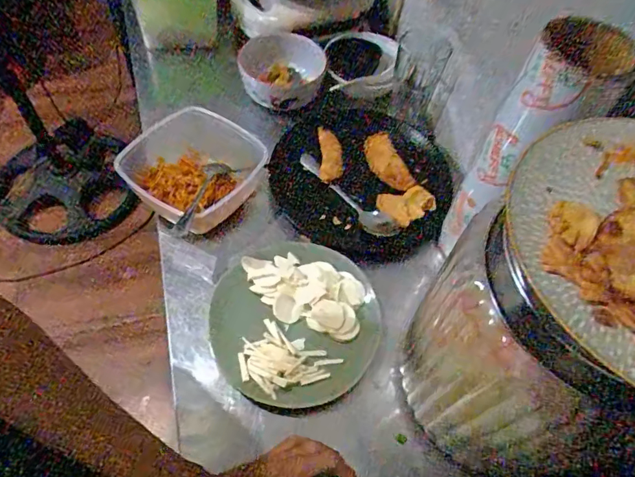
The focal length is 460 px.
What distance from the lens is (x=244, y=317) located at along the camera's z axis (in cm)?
56.5

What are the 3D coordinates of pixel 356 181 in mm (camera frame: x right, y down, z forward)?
(59, -85, 686)

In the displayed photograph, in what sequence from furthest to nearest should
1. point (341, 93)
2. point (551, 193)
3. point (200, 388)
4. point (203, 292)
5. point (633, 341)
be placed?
point (341, 93)
point (203, 292)
point (200, 388)
point (551, 193)
point (633, 341)

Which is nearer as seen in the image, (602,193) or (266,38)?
(602,193)

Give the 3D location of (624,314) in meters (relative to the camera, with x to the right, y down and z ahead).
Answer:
(0.171, 0.042, 0.254)

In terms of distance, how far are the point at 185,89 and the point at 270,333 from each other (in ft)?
1.71

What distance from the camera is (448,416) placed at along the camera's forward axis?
45.0 cm

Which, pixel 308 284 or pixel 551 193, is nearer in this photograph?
pixel 551 193

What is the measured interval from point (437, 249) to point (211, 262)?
309 mm

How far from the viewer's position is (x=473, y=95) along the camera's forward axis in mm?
685

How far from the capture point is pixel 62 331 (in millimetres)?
542

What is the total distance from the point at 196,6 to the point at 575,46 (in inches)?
26.71

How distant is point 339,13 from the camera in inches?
33.53

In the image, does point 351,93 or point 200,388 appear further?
point 351,93

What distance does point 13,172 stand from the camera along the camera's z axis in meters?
0.57

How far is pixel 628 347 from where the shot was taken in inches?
9.67

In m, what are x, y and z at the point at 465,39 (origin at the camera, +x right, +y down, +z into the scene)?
(0.213, -0.287, 0.658)

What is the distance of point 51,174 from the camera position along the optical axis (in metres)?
0.59

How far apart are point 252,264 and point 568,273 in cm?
39.6

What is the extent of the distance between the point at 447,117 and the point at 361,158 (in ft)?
0.53

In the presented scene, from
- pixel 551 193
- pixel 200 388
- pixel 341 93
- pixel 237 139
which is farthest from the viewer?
pixel 341 93

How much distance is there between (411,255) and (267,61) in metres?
0.45

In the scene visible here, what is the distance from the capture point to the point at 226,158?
0.69m
